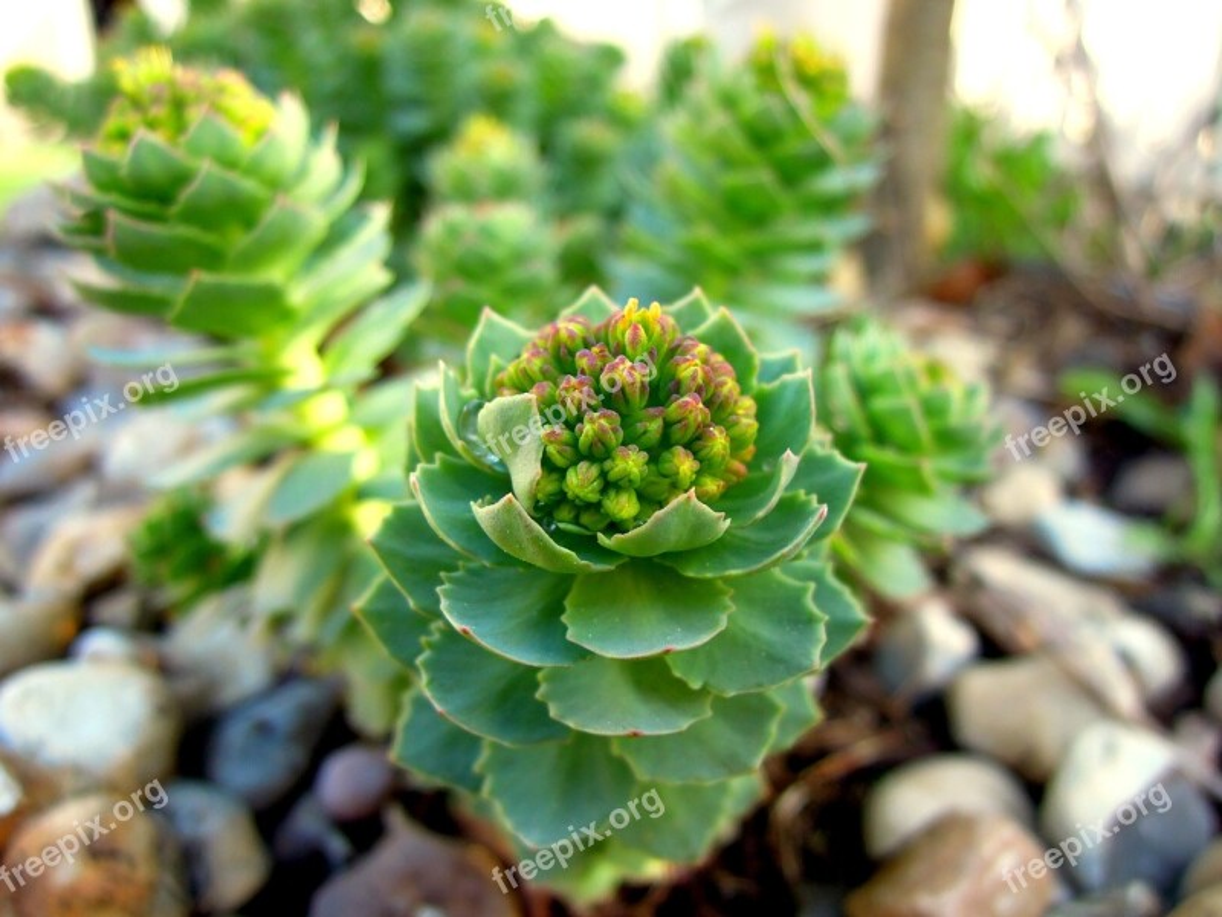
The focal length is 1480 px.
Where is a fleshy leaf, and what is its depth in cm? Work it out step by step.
Pixel: (622, 697)
Endpoints: (539, 690), (709, 708)
Span in the image = √((709 − 539)² + (708 − 690)²) = 171 px
Physical span ≈ 2.3 cm
Depth = focal length × physical span ÷ span in the image = 1480 × 2.3 ÷ 171 = 19.9 cm
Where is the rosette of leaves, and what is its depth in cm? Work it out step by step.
Pixel: (260, 317)
Endpoints: (168, 55), (361, 674)
Span in the image = √((361 − 168)² + (674 − 55)²) = 648 px
Physical span ≈ 11.0 cm
Depth = focal length × physical span ÷ span in the image = 1480 × 11.0 ÷ 648 = 25.1 cm
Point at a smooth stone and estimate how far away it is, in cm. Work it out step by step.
Pixel: (938, 798)
Endpoints: (863, 815), (1018, 781)
Span in the image = √((1018 − 863)² + (815 − 781)²) = 159 px
Physical span ≈ 3.1 cm
Depth = focal length × physical span ÷ span in the image = 1480 × 3.1 ÷ 159 = 28.9 cm
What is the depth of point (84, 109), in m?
0.39
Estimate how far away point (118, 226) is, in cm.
23.0
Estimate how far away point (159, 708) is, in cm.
29.0
